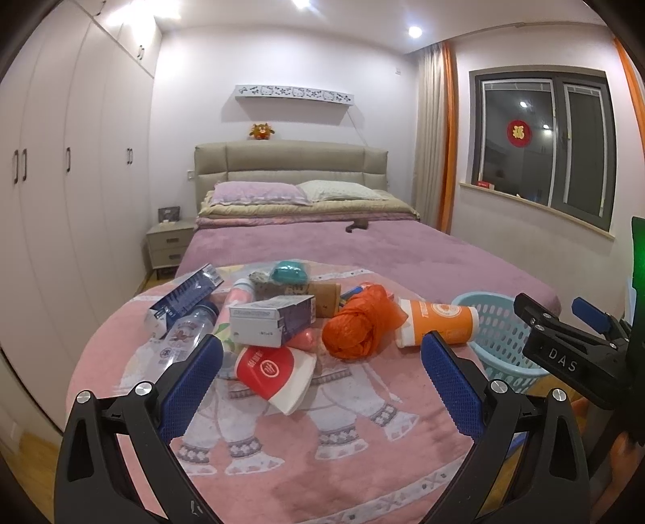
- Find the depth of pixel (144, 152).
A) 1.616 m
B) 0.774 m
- A)
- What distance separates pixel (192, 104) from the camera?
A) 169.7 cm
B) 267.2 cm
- A)
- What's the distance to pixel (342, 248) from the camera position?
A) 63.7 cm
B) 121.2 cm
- B)
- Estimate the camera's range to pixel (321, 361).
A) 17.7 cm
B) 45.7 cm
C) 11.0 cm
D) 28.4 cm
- D)
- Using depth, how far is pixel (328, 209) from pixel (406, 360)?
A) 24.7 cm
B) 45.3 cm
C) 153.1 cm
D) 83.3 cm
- C)
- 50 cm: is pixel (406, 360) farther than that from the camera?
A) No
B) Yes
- A)
